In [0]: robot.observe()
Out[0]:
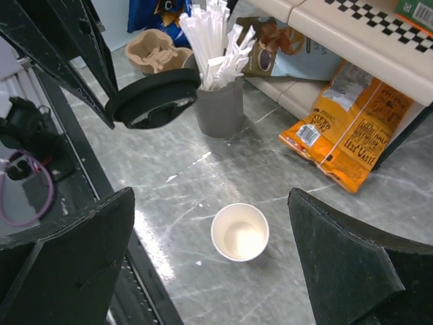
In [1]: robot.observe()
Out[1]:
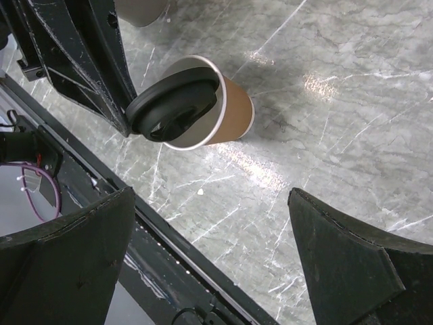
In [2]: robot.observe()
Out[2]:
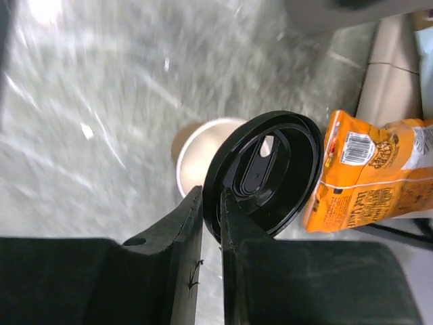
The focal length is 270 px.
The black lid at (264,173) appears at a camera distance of 17.8 cm.
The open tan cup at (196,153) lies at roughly 30.1 cm from the camera.
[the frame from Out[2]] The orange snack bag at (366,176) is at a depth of 34.4 cm.
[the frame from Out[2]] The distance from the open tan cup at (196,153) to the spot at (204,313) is 24.3 cm.
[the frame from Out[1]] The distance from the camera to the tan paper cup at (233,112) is 24.5 cm.
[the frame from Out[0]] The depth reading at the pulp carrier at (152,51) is 68.1 cm.
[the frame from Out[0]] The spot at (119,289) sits 47.5 cm from the camera.
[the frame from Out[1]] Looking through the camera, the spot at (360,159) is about 25.4 cm away.
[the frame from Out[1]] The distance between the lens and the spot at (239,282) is 32.9 cm.
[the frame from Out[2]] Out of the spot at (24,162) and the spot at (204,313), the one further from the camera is the spot at (204,313).
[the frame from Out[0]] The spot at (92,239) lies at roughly 10.0 cm from the camera.
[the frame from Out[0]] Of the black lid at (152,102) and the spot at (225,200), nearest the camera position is the black lid at (152,102).
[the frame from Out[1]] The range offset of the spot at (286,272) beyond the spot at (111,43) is 10.4 cm.
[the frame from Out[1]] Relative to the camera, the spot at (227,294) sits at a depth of 34.4 cm.
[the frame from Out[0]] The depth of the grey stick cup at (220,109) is 49.5 cm.
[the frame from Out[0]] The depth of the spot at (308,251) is 11.8 cm.
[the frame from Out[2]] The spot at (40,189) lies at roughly 26.6 cm from the camera.
